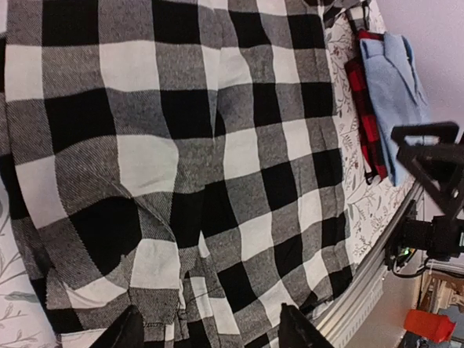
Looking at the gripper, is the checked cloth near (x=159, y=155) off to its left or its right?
Left
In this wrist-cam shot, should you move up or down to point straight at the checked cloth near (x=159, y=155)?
Up
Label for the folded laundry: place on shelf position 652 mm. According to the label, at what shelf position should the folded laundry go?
652 mm
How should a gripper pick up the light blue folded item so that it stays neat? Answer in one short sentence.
Grip all its folded layers together and lift slowly.
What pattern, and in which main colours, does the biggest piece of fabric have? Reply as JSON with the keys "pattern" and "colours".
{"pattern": "checked", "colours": ["black", "white", "grey"]}
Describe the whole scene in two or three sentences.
A large black and white checked garment or cloth lies spread over a pale surface with a leafy print. To its upper right are a folded light blue cloth and a red and black checked one. Dark gripper parts show at the edges, and some red items sit in the lower right corner.
